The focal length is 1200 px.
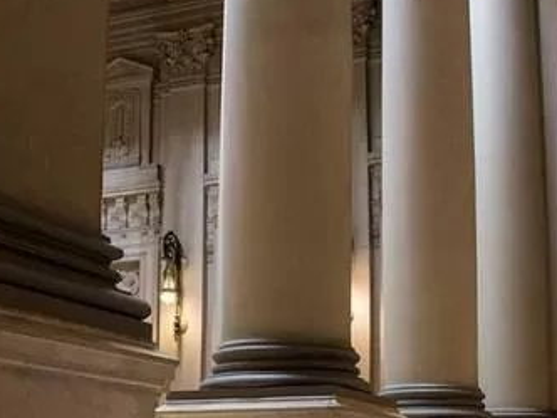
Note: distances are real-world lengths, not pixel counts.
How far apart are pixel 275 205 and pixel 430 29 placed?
410 centimetres

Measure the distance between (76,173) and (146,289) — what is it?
1913 centimetres

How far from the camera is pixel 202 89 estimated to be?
2491 centimetres

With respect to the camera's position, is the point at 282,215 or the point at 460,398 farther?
the point at 460,398

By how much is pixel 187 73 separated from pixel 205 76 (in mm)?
446

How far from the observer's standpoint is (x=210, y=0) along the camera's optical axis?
82.7 feet

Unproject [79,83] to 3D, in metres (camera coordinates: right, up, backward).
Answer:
(-0.81, 0.51, -5.04)

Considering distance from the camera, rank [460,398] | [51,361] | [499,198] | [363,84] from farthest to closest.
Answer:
[363,84]
[499,198]
[460,398]
[51,361]

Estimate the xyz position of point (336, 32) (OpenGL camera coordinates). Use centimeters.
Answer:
(40, 120, -833)

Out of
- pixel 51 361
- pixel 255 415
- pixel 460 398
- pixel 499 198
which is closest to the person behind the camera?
pixel 51 361

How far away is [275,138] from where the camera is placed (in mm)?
8112

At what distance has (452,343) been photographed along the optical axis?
1099cm

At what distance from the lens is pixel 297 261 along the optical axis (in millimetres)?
7901

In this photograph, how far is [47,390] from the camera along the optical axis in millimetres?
4419

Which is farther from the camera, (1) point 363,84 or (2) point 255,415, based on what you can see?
(1) point 363,84

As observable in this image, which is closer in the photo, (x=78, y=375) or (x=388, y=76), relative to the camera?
(x=78, y=375)

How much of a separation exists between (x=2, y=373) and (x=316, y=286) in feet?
12.9

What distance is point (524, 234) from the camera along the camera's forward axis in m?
14.2

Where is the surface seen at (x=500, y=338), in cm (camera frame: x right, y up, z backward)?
(261, -152, -1393)

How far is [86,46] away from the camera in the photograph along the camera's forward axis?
5110mm

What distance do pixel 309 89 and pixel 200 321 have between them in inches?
615

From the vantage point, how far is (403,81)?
11.4 m

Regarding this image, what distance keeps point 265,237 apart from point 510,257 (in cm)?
682
